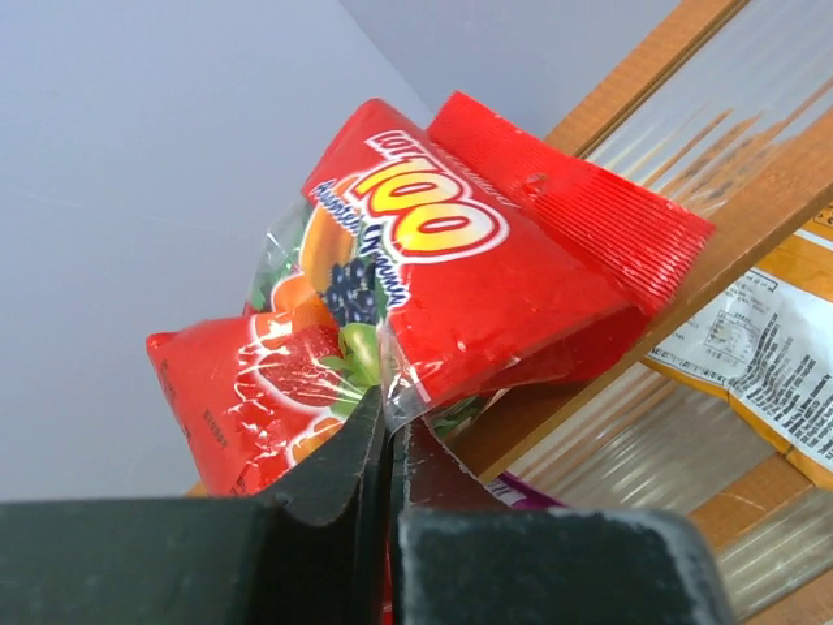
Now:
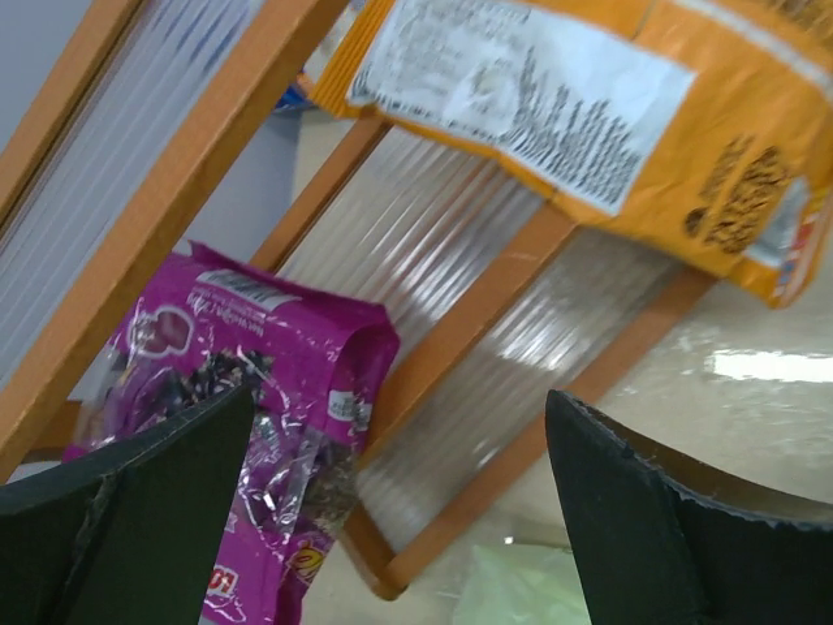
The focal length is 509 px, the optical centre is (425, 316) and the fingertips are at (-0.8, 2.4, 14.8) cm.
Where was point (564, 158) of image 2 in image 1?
[804, 420]
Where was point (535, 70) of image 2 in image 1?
[778, 334]
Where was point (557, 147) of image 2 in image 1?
[796, 408]
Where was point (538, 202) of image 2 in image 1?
[770, 452]
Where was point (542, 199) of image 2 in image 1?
[774, 451]
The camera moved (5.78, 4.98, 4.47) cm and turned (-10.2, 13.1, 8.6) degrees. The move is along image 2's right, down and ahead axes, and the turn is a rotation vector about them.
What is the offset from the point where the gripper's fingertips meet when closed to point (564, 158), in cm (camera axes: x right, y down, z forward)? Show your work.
Match in image 1: (804, 420)
Lens distortion: small
Corrected for the turn = (804, 420) rotated by (10.2, -13.1, -8.6) degrees = (648, 279)
Shift in y = 279 - 158 = 121 px
Pixels from centre = 279 - 316 = -37 px
Depth = (focal length · move down - pixels from centre · move ahead) / shift = (509 · 4.98 - (-37) · 4.47) / 121 = (2534.82 - (-165.39)) / 121 = 2700.21 / 121 = 22.3 cm
Right of the camera = (x - centre x) · depth / focal length = (564 - 425) · 22.3 / 509 = 6.1 cm
Down from the camera = (y - centre y) · depth / focal length = (158 - 316) · 22.3 / 509 = -6.9 cm
Offset = (right, down, depth) - fingertips = (6.1, -6.9, 22.3) - (-0.8, 2.4, 14.8) = (6.9, -9.3, 7.5) cm
Would closing now pinch that exact spot? no
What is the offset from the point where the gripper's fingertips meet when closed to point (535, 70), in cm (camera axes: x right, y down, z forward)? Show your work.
Match in image 1: (778, 334)
Lens distortion: small
Corrected for the turn = (778, 334) rotated by (10.2, -13.1, -8.6) degrees = (624, 206)
Shift in y = 206 - 70 = 136 px
Pixels from centre = 206 - 316 = -110 px
Depth = (focal length · move down - pixels from centre · move ahead) / shift = (509 · 4.98 - (-110) · 4.47) / 136 = (2534.82 - (-491.7)) / 136 = 3026.52 / 136 = 22.3 cm
Right of the camera = (x - centre x) · depth / focal length = (535 - 425) · 22.3 / 509 = 4.8 cm
Down from the camera = (y - centre y) · depth / focal length = (70 - 316) · 22.3 / 509 = -10.8 cm
Offset = (right, down, depth) - fingertips = (4.8, -10.8, 22.3) - (-0.8, 2.4, 14.8) = (5.6, -13.2, 7.5) cm
Would closing now pinch that exact spot? no
